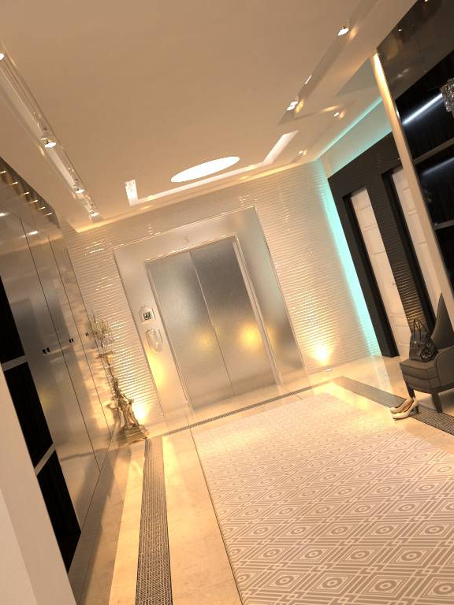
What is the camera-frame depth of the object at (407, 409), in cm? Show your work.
Edges: (392, 415), (418, 403)
True size parallel to the image plane: about 22.7 cm
Apparent size = sqrt((418 - 392)^2 + (415 - 403)^2) = 29 px
Focal length: about 700 px
Distance = focal length * true size / apparent size = 700 * 22.7 / 29 = 547.9 cm
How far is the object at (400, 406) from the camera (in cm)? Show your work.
Edges: (390, 411), (413, 398)
True size parallel to the image plane: about 21.5 cm
Apparent size = sqrt((413 - 390)^2 + (411 - 398)^2) = 26 px
Distance = focal length * true size / apparent size = 700 * 21.5 / 26 = 578.8 cm
